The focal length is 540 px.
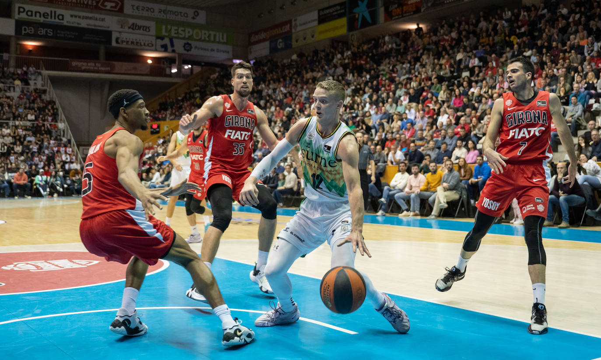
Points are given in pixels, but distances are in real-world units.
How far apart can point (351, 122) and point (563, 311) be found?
1541cm

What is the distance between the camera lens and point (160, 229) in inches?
145

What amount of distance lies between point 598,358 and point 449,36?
19614 millimetres

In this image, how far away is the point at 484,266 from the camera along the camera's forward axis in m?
6.62

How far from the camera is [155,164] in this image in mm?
27219

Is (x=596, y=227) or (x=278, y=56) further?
(x=278, y=56)

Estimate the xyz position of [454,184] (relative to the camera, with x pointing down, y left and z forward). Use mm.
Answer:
(110, -3867, 13492)

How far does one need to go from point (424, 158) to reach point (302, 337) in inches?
459

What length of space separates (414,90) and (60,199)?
49.7ft

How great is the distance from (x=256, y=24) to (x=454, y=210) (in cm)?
2558

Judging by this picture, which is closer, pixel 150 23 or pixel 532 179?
pixel 532 179

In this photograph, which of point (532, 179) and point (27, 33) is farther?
point (27, 33)

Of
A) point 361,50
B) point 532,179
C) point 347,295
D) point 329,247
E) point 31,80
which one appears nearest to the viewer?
point 347,295

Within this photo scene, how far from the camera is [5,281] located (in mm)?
5492

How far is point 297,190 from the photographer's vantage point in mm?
17844

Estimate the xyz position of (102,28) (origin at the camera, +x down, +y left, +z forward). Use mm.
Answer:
(-9478, 12387, 33500)

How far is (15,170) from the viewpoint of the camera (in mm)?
24547

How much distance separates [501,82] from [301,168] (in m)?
13.1

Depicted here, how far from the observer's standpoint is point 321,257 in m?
7.34

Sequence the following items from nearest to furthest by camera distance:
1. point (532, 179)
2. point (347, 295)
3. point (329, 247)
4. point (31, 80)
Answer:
point (347, 295) → point (532, 179) → point (329, 247) → point (31, 80)

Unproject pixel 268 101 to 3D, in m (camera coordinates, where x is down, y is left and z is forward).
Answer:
(-4.05, 1.64, 27.77)

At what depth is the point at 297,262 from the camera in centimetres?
689

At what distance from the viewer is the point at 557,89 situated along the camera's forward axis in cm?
1403
